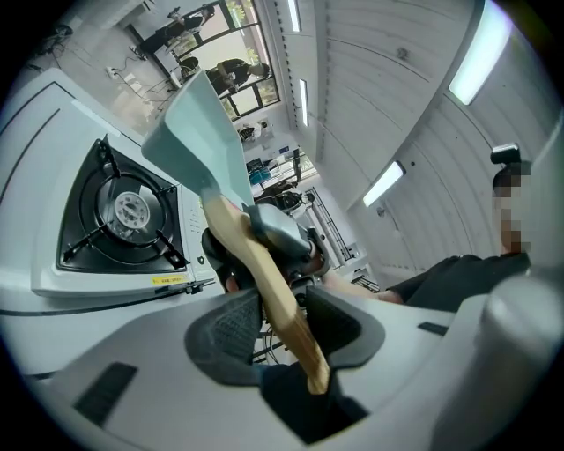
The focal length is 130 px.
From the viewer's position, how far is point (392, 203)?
200.4cm

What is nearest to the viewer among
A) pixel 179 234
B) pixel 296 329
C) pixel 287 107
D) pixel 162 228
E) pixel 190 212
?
pixel 296 329

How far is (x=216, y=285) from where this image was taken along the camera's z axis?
15.37 inches

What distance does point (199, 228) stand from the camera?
32.1cm

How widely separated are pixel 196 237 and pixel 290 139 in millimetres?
5235

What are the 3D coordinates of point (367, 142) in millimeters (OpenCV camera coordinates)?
(1478, -1446, 1852)

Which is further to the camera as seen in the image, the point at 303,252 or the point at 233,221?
the point at 303,252

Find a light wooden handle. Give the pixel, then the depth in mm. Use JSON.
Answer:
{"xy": [268, 283], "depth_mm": 84}

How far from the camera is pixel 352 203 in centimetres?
314.8

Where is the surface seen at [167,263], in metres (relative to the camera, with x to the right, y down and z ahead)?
(-0.210, 0.071, 0.194)

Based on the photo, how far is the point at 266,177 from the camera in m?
4.830

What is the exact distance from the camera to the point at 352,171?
8.955 ft

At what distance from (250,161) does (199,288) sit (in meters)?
5.175

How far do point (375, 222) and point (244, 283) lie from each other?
3.527m

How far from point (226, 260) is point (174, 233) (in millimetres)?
210

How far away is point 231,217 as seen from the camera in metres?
0.098

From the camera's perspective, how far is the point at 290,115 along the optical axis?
12.383 feet

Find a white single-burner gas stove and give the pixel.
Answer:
[54,276]

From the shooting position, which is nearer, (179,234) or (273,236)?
(273,236)
